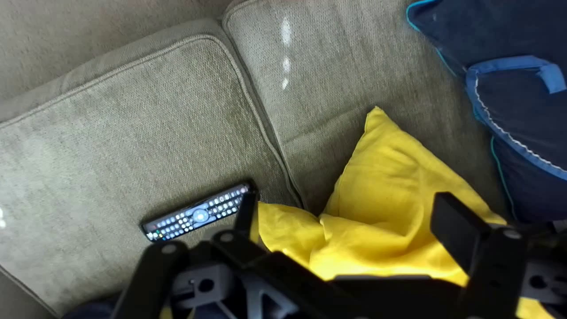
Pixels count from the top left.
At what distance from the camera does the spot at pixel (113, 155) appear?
53.2 cm
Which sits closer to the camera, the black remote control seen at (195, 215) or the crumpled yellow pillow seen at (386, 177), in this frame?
The crumpled yellow pillow
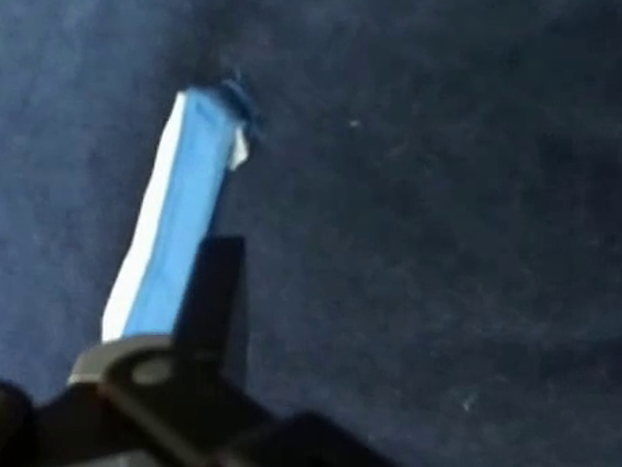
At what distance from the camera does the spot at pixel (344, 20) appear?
17.5 cm
